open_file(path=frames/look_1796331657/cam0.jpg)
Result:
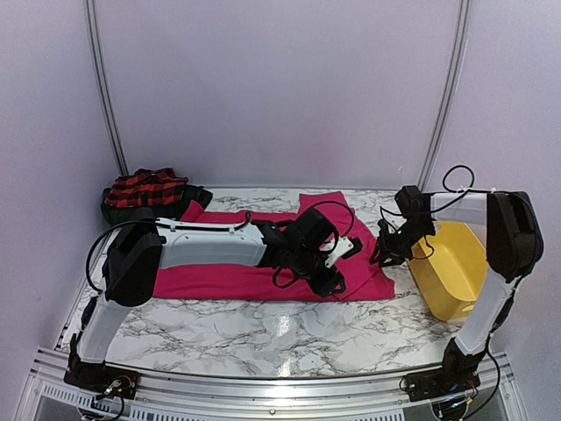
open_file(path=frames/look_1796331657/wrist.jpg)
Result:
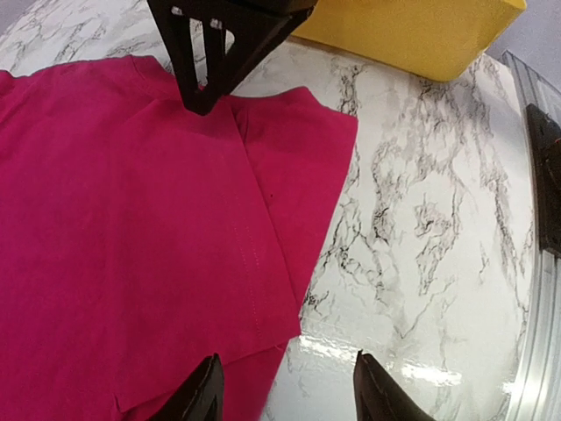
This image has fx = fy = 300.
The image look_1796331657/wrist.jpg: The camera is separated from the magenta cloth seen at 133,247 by 16.6 cm.
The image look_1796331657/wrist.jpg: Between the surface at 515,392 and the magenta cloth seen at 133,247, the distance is 31.2 cm.
